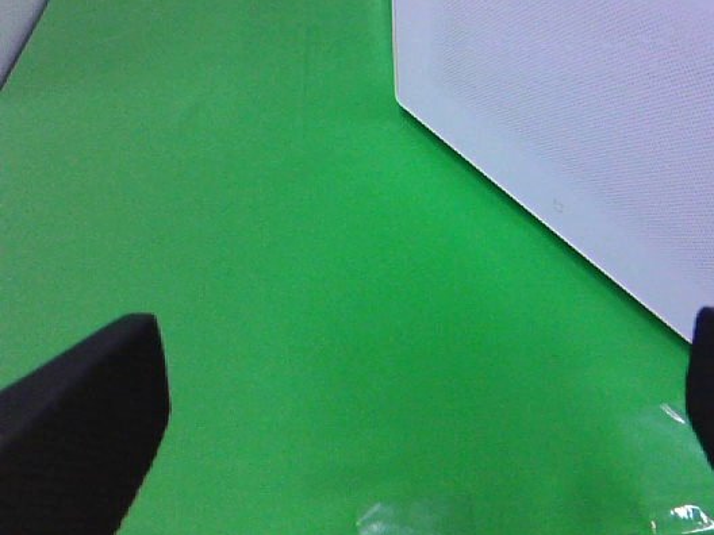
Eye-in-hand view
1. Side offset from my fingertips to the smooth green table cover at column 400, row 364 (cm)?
left: 1.4 cm
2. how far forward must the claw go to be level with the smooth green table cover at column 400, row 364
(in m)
0.234 m
